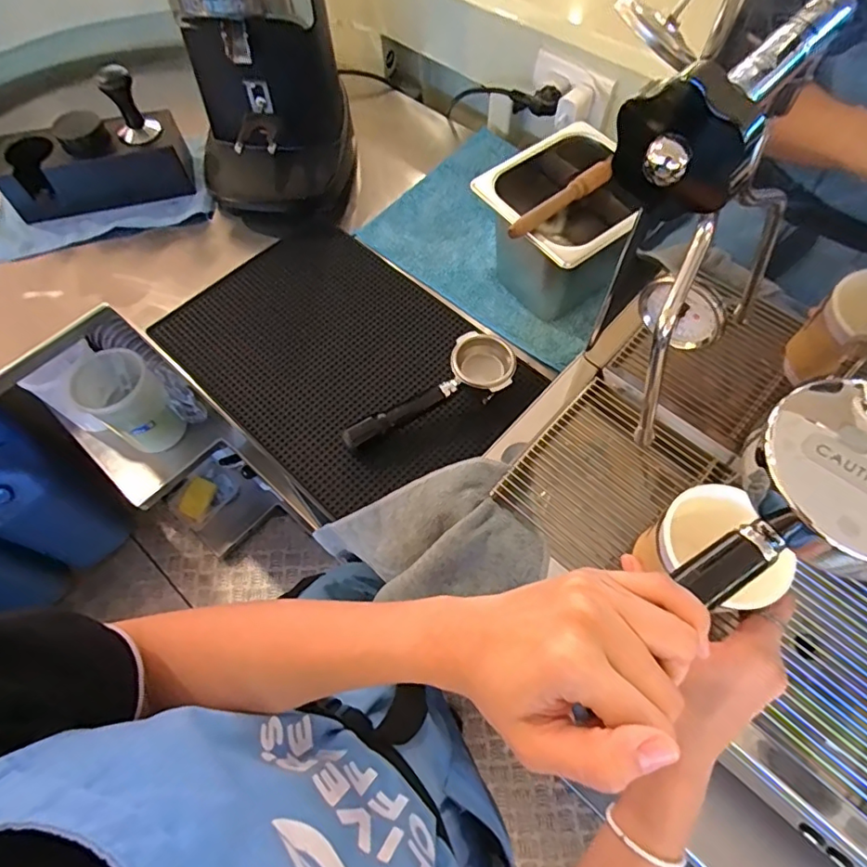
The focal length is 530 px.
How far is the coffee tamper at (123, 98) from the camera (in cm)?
71.2
